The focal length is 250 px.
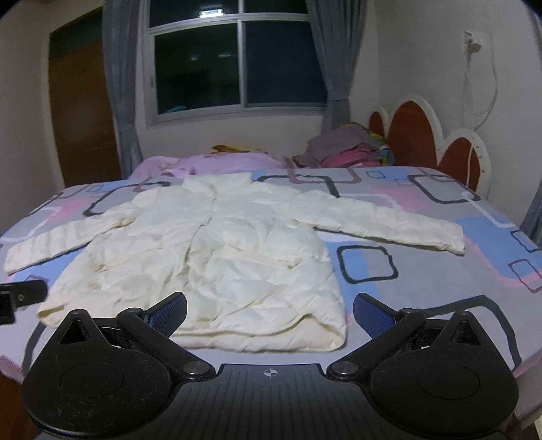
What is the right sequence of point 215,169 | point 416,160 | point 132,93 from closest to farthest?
point 215,169 → point 416,160 → point 132,93

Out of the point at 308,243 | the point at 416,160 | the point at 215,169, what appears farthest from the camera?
the point at 416,160

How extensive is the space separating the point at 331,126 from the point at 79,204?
1.978 m

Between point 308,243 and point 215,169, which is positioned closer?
point 308,243

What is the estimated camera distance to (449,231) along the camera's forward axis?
0.482m

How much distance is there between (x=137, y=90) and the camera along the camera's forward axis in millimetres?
1776

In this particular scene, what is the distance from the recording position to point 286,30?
1673 mm

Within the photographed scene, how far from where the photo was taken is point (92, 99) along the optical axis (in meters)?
1.684

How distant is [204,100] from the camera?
1964 millimetres

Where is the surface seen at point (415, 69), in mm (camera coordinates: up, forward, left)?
(1124, 1239, -969)

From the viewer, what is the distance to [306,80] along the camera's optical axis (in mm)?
1916

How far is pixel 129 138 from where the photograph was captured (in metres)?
1.883

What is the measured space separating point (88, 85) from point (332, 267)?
2657 millimetres

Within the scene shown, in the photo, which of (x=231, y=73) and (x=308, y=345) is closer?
(x=308, y=345)

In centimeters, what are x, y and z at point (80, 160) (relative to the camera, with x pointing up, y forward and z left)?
(76.6, 196.4, 197.4)

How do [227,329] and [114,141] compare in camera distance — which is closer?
[227,329]

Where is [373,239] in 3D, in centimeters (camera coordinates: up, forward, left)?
(-0.8, 49.6, -20.9)

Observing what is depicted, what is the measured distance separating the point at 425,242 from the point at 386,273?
15.2 cm

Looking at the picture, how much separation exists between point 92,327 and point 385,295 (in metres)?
0.378

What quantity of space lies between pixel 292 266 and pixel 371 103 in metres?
2.134

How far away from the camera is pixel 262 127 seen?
2084 millimetres

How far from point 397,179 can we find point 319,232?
48.6 cm

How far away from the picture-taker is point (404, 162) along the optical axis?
152.9cm
